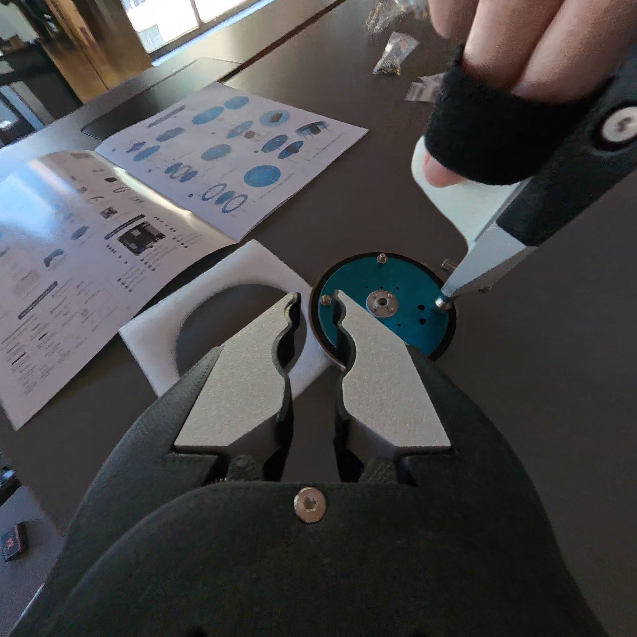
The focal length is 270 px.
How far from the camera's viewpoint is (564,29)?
0.063m

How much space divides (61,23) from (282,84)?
287.4 centimetres

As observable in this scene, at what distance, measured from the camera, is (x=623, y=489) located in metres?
0.136

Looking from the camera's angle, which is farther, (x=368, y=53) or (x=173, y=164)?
(x=368, y=53)

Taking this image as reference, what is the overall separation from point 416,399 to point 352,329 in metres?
0.037

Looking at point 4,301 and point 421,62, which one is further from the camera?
point 421,62

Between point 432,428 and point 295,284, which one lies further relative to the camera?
point 295,284

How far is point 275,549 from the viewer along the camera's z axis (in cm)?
4.5

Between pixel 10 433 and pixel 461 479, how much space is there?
272 mm

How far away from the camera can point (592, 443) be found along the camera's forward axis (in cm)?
14.7

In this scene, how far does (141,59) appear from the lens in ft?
7.335

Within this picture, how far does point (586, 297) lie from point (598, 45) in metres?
0.184

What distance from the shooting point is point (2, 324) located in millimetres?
222

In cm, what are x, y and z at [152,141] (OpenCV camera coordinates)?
(-21.4, -22.8, 34.4)

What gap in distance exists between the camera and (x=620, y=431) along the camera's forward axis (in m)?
0.148

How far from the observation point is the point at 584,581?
122 millimetres

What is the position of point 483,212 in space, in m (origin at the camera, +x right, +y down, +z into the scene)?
(0.061, -0.040, 0.100)

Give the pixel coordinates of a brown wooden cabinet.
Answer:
(93, 44)
